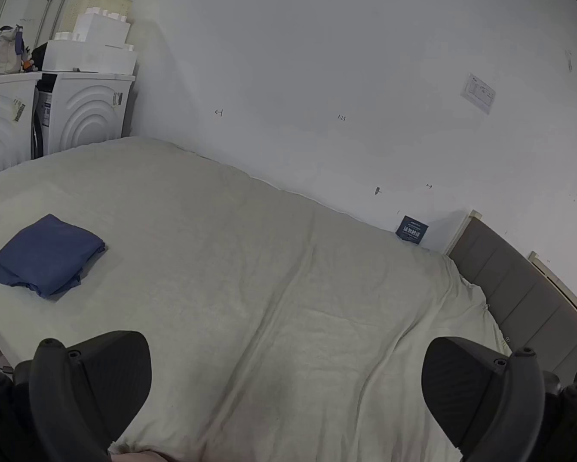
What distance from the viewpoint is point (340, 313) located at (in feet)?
1.889

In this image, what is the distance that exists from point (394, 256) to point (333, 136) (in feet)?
2.207

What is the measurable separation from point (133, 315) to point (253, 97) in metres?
1.168

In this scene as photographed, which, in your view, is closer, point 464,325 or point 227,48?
point 464,325

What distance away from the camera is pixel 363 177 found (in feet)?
4.111

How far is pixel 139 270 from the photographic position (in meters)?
0.454

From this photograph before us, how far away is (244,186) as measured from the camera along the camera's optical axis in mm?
1069

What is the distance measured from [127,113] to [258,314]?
158.7cm

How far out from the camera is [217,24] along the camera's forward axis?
98.6 cm

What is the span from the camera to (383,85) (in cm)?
103.5

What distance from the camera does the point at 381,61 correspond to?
98.1 centimetres

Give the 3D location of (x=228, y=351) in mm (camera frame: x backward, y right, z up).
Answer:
(-389, -105, -213)

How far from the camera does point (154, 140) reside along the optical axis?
3.894ft

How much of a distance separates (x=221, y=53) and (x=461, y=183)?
154.6 cm

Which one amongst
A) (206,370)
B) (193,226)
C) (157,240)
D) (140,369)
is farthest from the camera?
(193,226)

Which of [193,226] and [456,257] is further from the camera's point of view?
[456,257]

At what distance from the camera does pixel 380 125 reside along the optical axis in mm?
1126

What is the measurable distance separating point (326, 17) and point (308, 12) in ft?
0.330

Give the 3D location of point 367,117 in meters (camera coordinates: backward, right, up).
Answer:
(-1.119, 0.408, 0.581)

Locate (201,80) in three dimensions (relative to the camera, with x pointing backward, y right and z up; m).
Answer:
(-1.140, -0.495, 0.842)

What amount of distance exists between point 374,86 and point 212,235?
3.483 feet

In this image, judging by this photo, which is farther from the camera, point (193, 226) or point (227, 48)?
point (227, 48)

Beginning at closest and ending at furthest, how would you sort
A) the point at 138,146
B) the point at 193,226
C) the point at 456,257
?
the point at 193,226 < the point at 138,146 < the point at 456,257
